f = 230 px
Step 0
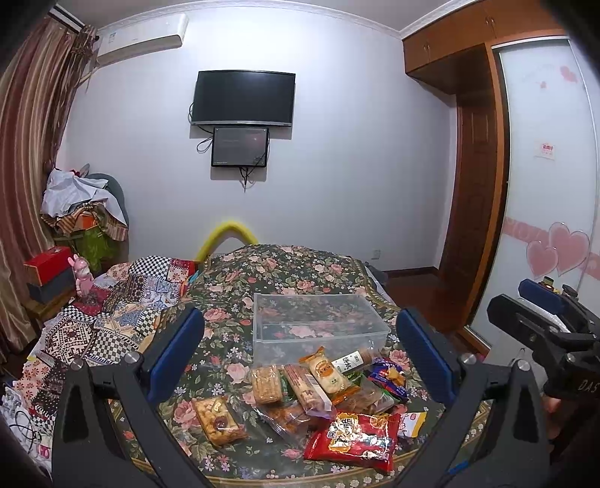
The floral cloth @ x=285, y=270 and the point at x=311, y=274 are ten centimetres apart.
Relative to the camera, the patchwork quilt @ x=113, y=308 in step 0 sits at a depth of sixty-eight centimetres.
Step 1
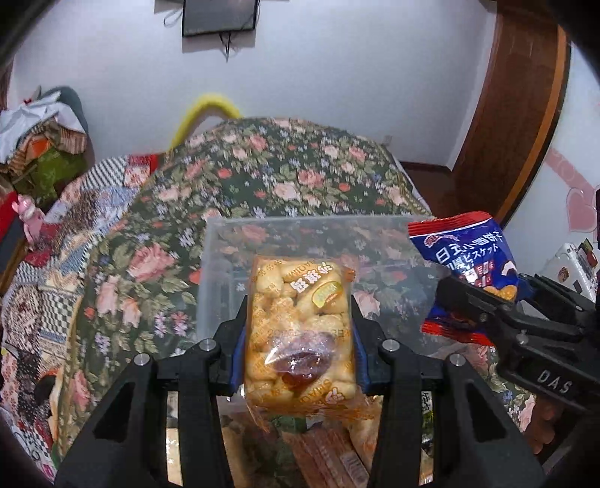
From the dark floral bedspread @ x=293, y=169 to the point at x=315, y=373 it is forty-eight centimetres.
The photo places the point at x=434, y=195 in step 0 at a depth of two hundred four centimetres.
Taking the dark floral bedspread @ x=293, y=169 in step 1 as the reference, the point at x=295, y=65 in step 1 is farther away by fifty-five centimetres.
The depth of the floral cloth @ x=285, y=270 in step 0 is eighty-six centimetres.
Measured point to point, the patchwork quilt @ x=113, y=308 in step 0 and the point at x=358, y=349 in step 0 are ninety-two centimetres apart.
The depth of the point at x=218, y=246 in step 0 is one hundred sixty-nine centimetres.
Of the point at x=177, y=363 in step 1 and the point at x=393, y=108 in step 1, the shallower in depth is the point at x=177, y=363 in step 1.
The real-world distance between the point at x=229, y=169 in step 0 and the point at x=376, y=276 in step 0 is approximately one hundred thirty-nine centimetres.
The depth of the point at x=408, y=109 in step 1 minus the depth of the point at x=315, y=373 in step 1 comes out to one hundred thirty-three centimetres.
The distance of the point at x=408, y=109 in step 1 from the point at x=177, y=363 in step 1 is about one hundred ninety-two centimetres.
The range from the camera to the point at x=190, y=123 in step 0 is one hundred thirty-three centimetres.
